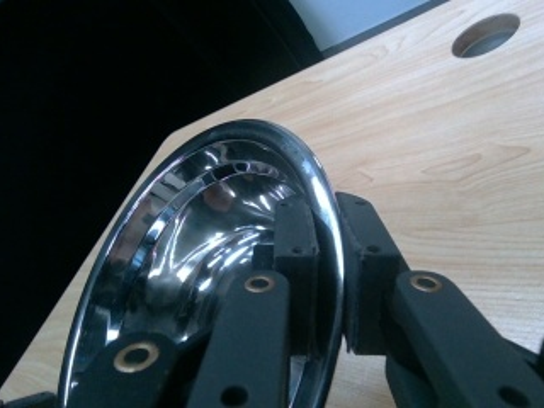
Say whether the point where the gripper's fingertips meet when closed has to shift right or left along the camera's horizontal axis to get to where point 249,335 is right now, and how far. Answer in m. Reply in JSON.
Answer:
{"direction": "left", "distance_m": 0.017}

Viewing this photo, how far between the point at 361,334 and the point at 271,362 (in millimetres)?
31

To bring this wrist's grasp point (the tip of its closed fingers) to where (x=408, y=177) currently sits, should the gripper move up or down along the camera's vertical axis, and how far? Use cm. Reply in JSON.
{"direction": "up", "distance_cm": 2.4}

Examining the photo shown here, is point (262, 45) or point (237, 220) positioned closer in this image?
point (237, 220)

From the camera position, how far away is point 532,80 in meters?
0.226

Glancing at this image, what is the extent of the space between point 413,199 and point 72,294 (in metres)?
0.481

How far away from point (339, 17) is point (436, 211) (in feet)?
5.859

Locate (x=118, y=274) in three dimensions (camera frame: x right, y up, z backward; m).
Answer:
(-0.076, -0.035, -0.187)

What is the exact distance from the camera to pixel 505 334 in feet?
0.508

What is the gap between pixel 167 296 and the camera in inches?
7.26

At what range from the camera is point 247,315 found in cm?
6.3

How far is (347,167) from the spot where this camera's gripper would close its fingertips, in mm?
193

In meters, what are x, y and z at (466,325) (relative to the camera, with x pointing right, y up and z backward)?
(0.031, -0.019, -0.058)

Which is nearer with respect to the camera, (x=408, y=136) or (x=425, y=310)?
(x=425, y=310)

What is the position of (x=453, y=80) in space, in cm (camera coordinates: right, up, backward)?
(13.9, 9.5, -27.6)

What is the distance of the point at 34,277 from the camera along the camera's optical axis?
110.6 centimetres

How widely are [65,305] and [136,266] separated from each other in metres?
0.398

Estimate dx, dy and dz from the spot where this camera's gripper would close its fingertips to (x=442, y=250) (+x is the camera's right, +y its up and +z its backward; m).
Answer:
(0.080, -0.019, -0.086)

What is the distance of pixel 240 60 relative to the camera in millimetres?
1514

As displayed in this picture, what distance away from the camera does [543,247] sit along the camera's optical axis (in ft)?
0.542

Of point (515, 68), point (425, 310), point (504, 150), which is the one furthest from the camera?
point (515, 68)

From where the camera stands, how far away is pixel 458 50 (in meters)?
0.296

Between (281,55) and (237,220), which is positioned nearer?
(237,220)

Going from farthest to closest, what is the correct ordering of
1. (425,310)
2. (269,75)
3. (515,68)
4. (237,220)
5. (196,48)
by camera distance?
(269,75), (196,48), (515,68), (237,220), (425,310)

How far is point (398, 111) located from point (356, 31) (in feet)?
5.591

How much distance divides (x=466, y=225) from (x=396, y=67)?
0.648 feet

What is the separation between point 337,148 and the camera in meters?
0.321
